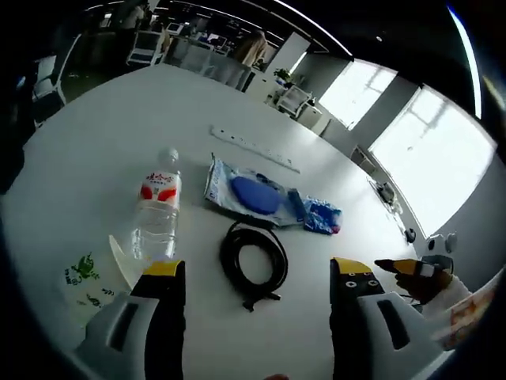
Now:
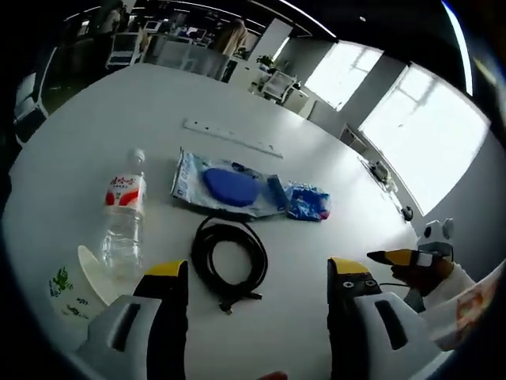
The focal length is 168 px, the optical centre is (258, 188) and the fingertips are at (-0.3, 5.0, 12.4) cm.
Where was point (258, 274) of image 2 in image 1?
[279, 277]
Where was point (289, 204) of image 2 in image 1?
[307, 217]
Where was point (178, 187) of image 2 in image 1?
[210, 190]
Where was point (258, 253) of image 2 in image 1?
[280, 258]
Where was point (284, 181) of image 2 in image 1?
[303, 195]
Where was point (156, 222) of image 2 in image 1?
[188, 222]
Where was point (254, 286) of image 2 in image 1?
[274, 288]
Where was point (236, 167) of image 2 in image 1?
[260, 178]
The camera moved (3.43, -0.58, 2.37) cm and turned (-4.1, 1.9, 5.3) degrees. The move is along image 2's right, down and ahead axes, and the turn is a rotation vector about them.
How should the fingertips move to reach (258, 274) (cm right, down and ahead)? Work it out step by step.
In image 1: (279, 277)
Lens distortion: too large to triangulate
Depth ≈ 20.1 cm
Right of the camera ≈ 0.1 cm
Down from the camera ≈ 11.4 cm
From the fingertips = (right, down, depth) − fingertips = (0.1, 11.4, 20.1) − (-0.3, 5.0, 12.4) = (0.4, 6.4, 7.7) cm
Is that point where the fingertips would close? no
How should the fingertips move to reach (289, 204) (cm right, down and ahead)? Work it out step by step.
In image 1: (307, 217)
Lens distortion: too large to triangulate
Depth ≈ 30.8 cm
Right of the camera ≈ 5.9 cm
Down from the camera ≈ 3.0 cm
From the fingertips = (right, down, depth) − fingertips = (5.9, 3.0, 30.8) − (-0.3, 5.0, 12.4) = (6.2, -2.0, 18.4) cm
Is that point where the fingertips would close? no
